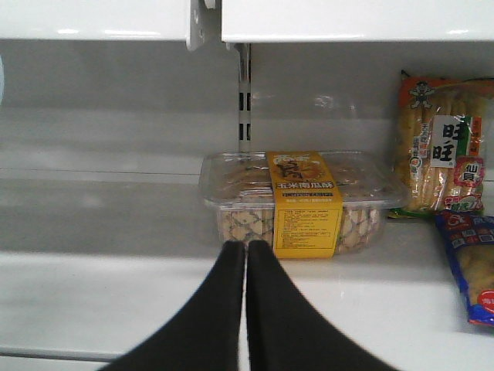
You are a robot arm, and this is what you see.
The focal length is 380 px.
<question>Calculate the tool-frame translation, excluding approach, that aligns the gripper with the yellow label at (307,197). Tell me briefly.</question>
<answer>Move the gripper 7.0 centimeters right and 10.7 centimeters down.</answer>
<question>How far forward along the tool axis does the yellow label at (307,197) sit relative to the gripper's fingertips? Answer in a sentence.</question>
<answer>Moving straight along its axis, the tool tip reaches the level of the yellow label at (307,197) after 28.5 centimeters.</answer>
